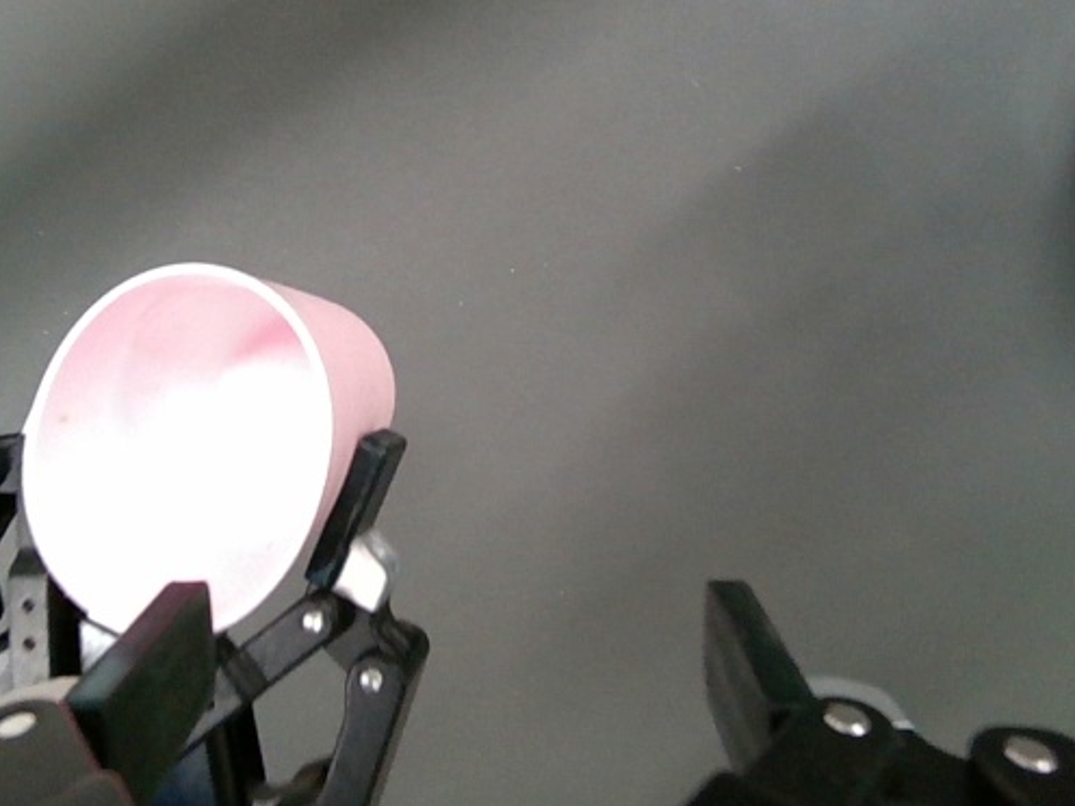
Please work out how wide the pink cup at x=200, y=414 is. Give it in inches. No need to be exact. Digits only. 3
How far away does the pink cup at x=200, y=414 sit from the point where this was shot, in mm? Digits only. 235
